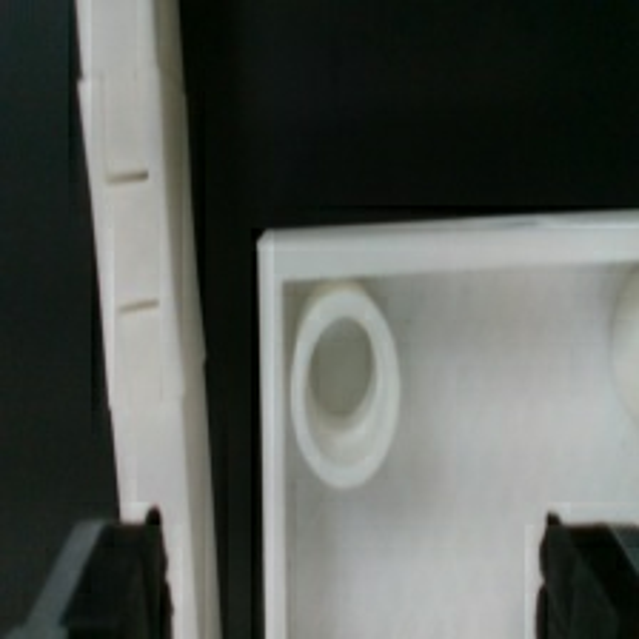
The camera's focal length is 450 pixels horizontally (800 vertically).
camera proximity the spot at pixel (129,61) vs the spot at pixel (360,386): the spot at pixel (129,61)
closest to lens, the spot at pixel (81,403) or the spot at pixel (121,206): the spot at pixel (121,206)
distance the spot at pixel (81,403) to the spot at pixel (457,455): 0.134 m
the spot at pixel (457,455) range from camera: 0.165 m
